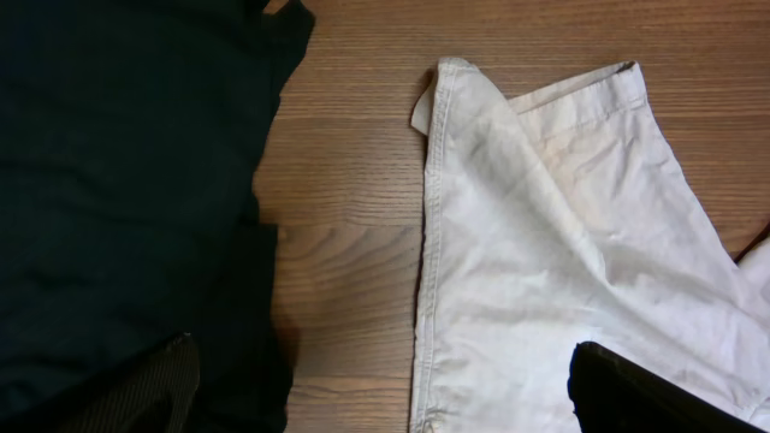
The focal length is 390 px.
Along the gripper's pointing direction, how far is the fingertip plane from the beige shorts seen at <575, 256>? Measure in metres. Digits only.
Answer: 0.212
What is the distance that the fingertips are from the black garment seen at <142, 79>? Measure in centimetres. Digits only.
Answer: 29.8
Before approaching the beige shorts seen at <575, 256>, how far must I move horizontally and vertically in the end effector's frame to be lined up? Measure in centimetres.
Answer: right 16.1; down 10.3
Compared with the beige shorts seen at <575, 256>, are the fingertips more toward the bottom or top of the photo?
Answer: bottom
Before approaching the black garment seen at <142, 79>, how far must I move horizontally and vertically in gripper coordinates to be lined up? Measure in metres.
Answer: left 0.182; up 0.038
